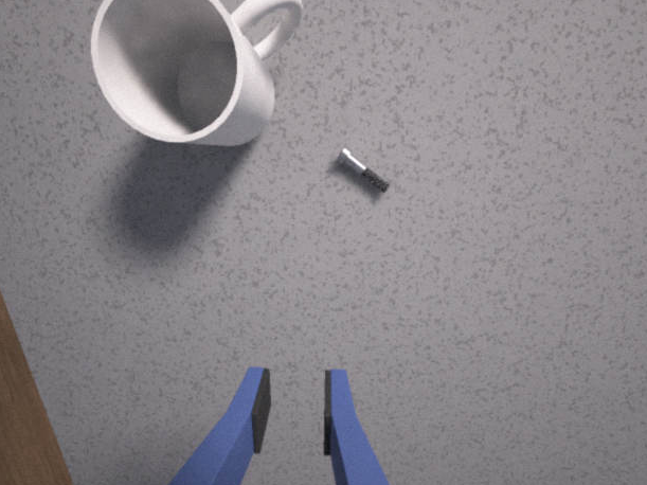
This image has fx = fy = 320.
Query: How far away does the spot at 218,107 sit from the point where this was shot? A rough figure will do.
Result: 9 in
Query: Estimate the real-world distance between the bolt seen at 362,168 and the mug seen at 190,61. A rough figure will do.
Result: 6 in
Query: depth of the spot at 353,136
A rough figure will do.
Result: 10 in
